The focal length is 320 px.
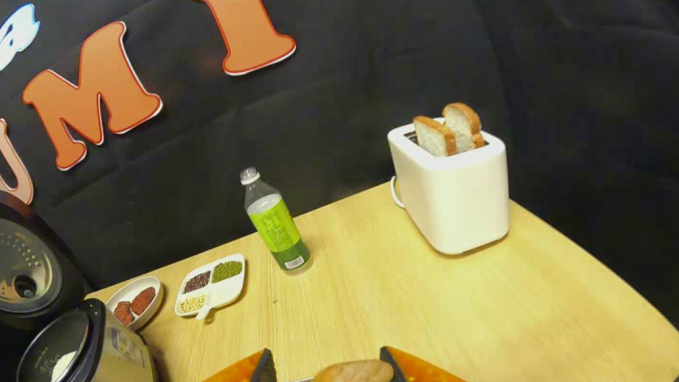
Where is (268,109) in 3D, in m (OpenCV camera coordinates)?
(-0.157, -0.213, 0.664)

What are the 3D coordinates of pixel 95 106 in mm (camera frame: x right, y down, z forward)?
(-582, -254, 546)

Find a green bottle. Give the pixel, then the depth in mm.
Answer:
[277, 221], 484 mm

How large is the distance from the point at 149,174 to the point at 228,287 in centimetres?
38.8

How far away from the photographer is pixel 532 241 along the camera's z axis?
1.287 ft

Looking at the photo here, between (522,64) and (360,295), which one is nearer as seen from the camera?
(360,295)

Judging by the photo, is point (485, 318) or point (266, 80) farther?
point (266, 80)

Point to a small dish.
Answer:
(136, 301)

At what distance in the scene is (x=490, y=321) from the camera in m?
0.300

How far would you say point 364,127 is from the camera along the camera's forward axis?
2.385ft

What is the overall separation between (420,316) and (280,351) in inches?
7.74

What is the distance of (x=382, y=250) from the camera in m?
0.509

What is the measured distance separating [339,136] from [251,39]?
332mm

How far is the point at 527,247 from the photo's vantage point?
1.271ft

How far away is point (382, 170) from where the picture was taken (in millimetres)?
783

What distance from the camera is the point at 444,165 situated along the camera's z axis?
14.00 inches

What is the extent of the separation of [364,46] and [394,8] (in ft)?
0.469

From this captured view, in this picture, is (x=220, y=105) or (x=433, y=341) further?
(x=220, y=105)

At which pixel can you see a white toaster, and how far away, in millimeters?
[451, 186], 368 millimeters

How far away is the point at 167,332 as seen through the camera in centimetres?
45.7

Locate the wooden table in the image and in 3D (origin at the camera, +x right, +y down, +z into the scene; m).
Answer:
(519, 325), at (0.212, 0.168, 0.277)

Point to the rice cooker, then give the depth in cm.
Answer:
(83, 358), 20.2 cm
